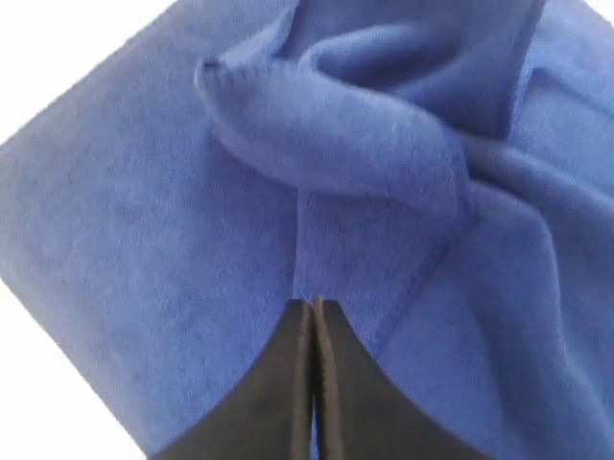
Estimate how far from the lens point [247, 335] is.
Somewhere near 0.201 m.
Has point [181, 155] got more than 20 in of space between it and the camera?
No.
